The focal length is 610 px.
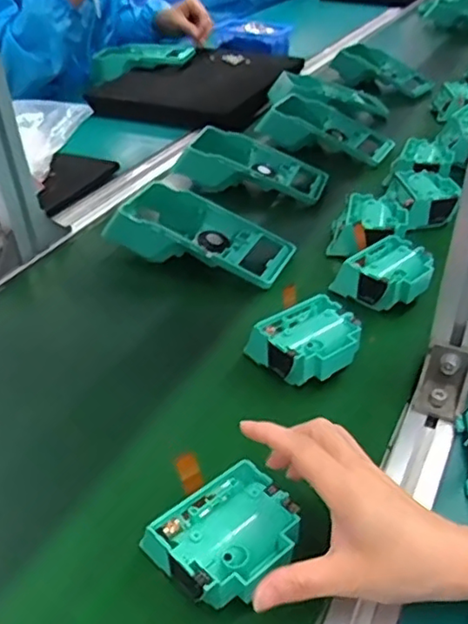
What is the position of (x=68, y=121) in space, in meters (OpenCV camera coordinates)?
(-0.196, -0.226, 0.772)

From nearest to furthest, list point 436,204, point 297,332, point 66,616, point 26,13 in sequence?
1. point 66,616
2. point 297,332
3. point 436,204
4. point 26,13

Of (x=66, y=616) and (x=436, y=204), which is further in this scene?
(x=436, y=204)

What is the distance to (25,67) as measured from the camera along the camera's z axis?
3.452ft

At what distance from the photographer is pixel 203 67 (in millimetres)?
1143

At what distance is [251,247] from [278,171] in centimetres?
19.3

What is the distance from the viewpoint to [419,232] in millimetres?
689

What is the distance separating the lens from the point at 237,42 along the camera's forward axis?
4.165 ft

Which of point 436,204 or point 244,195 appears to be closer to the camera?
point 436,204

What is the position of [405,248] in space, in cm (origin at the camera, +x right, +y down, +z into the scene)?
(16.6, -6.1, 58.0)

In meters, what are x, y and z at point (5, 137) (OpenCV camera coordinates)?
(-0.206, -0.157, 0.590)

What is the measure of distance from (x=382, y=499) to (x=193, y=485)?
0.375ft

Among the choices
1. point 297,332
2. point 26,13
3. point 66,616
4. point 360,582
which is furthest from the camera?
point 26,13

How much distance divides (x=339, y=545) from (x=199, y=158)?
0.576m

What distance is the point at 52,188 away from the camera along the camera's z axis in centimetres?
78.0

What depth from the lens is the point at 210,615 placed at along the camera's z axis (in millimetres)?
329

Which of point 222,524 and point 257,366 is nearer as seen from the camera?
point 222,524

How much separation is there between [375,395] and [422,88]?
838 millimetres

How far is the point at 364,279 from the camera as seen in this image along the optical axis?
549 mm

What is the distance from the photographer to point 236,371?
506mm

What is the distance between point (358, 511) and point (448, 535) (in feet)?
0.161

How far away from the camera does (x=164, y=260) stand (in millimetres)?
640

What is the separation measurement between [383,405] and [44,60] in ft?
2.815
